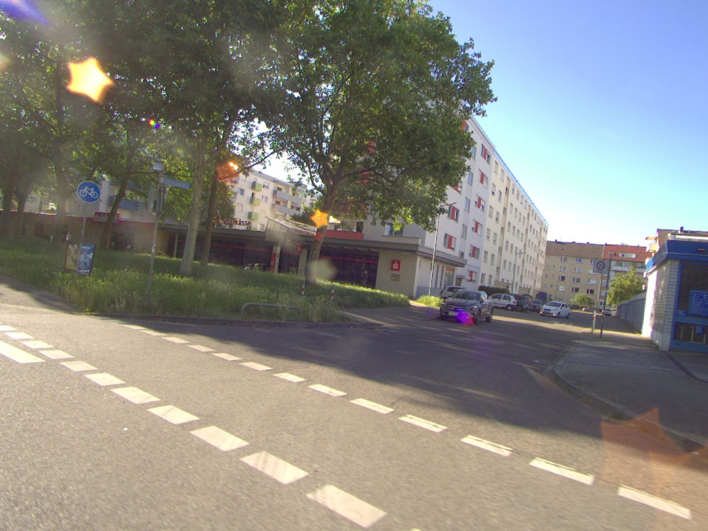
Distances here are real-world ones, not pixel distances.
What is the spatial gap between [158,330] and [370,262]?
95.3 ft

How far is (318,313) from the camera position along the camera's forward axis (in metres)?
13.3

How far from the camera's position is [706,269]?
52.3 feet

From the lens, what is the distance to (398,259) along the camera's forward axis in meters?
35.8

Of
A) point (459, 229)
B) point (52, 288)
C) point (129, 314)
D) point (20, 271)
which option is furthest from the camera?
point (459, 229)

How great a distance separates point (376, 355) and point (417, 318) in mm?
11242

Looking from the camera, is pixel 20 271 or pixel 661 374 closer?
pixel 661 374

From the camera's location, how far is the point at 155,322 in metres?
9.59

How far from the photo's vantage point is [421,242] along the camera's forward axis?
3699 cm

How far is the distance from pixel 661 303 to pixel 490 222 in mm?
38140

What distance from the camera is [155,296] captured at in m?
10.7

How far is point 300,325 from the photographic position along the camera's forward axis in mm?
11856

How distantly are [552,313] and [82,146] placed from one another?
122 feet

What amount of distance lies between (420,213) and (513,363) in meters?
16.3

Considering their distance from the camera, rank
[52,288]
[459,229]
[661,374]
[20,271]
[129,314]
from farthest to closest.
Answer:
[459,229] → [20,271] → [52,288] → [661,374] → [129,314]

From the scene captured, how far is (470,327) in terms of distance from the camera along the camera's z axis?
18.3m

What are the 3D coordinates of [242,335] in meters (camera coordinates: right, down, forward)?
(-2.32, 1.41, 9.22)

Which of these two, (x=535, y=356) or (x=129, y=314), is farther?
(x=535, y=356)

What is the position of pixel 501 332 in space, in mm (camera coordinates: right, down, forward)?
(6059, 2637, 17617)

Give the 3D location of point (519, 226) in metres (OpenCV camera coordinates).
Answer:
(27.68, -6.30, 71.93)

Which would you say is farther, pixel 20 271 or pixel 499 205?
pixel 499 205

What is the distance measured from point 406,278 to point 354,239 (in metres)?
6.43

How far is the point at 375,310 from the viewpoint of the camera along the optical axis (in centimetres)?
1942
